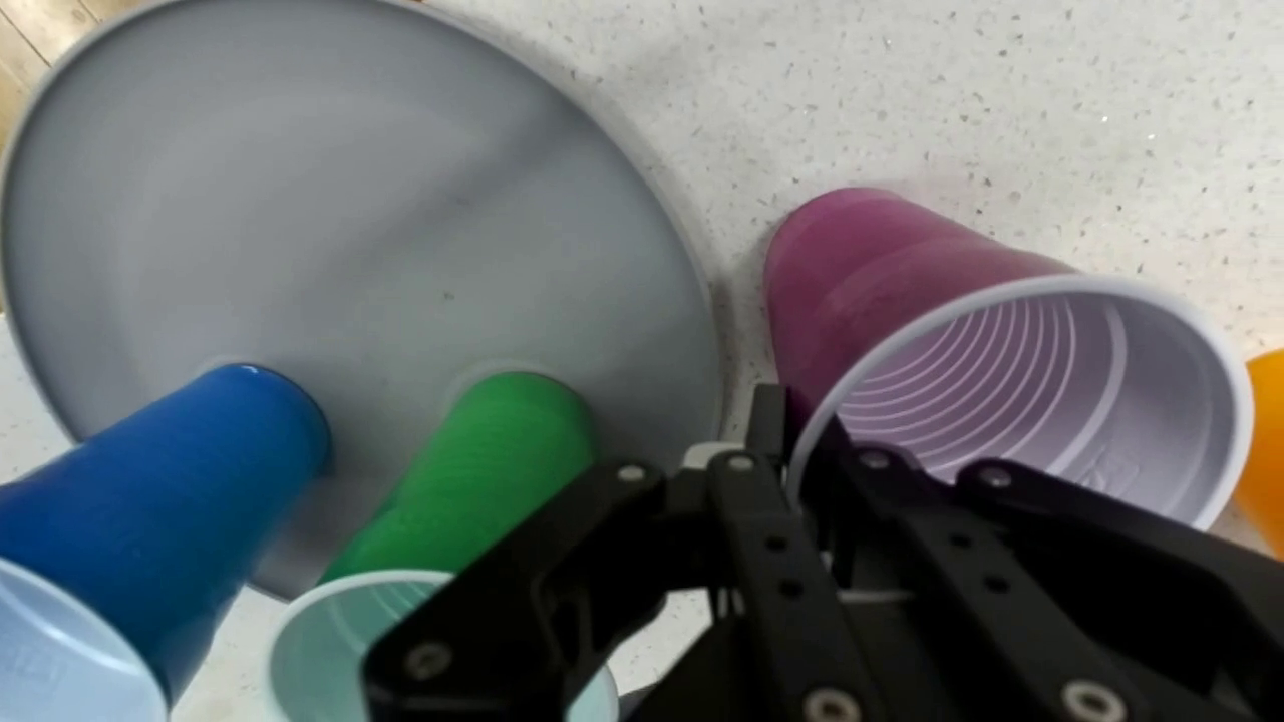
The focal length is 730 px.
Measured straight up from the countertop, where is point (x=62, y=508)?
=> approx. 10.1cm
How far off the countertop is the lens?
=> approx. 24.1cm
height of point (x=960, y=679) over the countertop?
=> approx. 18.3cm
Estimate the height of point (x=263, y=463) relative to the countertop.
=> approx. 4.6cm
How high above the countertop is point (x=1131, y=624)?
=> approx. 16.0cm
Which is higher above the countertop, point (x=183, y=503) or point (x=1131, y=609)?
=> point (x=1131, y=609)
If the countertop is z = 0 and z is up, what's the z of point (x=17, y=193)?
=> approx. 1.6cm
